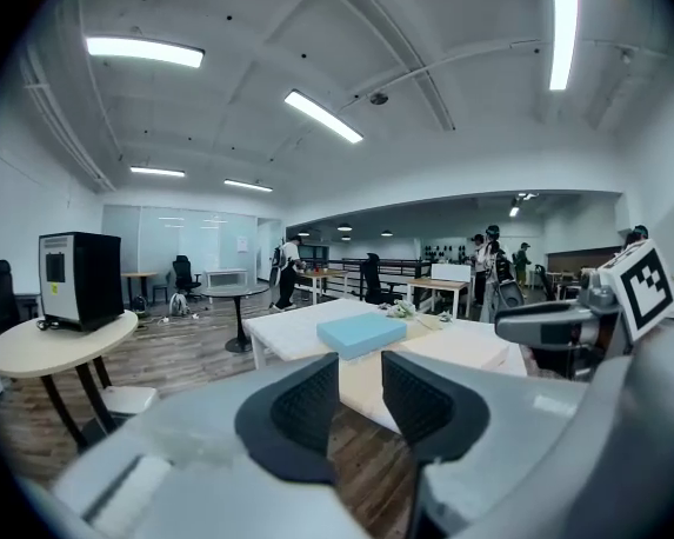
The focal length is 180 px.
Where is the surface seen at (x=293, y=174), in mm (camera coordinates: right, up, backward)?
(-1409, 2946, -5123)

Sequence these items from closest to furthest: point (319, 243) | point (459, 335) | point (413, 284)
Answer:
point (459, 335)
point (413, 284)
point (319, 243)

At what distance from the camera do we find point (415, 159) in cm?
270.2

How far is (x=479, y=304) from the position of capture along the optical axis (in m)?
3.275

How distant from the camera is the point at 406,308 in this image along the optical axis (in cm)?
94.6

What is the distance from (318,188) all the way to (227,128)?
2.673 m

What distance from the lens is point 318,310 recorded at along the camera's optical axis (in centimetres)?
117.0

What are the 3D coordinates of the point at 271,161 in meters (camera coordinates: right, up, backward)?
(-1.855, 2.911, -4.303)

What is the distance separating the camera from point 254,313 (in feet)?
10.723

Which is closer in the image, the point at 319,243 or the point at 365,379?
the point at 365,379

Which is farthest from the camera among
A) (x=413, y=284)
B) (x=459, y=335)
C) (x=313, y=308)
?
(x=413, y=284)

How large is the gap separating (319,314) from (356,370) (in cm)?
57.9

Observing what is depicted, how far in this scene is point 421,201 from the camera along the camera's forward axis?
9.223ft

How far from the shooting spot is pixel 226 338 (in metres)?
2.184

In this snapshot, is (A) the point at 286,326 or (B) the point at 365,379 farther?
(A) the point at 286,326

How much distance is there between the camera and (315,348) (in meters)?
0.648

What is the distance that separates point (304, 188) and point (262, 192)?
4.378ft

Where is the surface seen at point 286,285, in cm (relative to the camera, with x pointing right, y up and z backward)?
(-96.7, -30.6, -336.5)

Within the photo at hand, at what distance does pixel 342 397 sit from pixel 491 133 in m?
3.626

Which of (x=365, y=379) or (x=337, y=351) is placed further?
(x=337, y=351)

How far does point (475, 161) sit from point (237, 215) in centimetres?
582.2

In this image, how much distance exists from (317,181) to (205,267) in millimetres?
3896

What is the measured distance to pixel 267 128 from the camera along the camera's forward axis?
2.973 metres
